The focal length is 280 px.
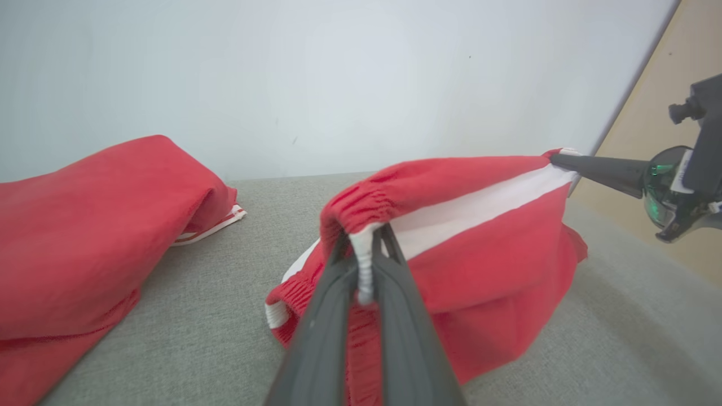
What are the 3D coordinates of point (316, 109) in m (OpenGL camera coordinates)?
(-0.087, 0.203, -0.519)

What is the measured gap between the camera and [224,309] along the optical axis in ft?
0.61

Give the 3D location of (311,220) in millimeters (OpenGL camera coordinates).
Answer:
(-55, -5, -296)

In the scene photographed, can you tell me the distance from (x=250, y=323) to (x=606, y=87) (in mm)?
1272

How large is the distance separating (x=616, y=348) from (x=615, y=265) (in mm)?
156

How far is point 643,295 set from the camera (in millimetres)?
298

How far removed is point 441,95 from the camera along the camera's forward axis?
628mm

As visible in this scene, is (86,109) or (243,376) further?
(86,109)

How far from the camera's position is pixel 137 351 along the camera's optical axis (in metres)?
0.15

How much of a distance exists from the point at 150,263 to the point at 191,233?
0.239 feet

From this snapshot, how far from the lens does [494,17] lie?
22.99 inches

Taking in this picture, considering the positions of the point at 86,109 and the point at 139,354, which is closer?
the point at 139,354

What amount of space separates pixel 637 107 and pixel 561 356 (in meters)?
1.25

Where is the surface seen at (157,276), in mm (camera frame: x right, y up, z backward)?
(-152, -46, -198)

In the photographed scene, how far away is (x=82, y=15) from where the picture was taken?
0.32 m

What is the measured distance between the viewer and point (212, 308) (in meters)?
0.19

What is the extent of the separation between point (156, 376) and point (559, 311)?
0.31 meters

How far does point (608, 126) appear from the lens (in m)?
1.04

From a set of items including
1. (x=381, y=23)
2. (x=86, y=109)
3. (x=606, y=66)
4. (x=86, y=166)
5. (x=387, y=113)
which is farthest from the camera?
(x=606, y=66)

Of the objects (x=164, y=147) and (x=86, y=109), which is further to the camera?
(x=86, y=109)

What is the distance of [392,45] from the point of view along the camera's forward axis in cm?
51.8

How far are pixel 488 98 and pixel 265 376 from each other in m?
0.77

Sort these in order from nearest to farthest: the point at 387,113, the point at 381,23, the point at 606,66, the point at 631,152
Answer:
the point at 381,23, the point at 387,113, the point at 606,66, the point at 631,152
